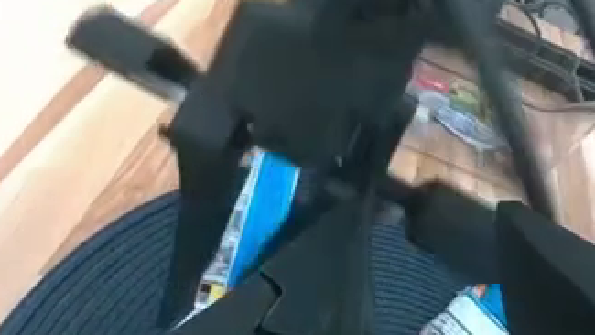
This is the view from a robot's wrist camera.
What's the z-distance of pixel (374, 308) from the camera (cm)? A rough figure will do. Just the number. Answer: 34
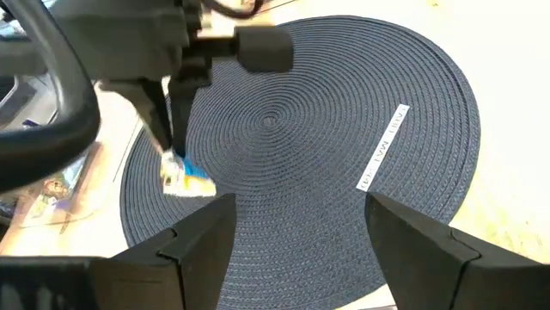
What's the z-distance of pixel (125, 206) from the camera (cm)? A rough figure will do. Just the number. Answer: 31
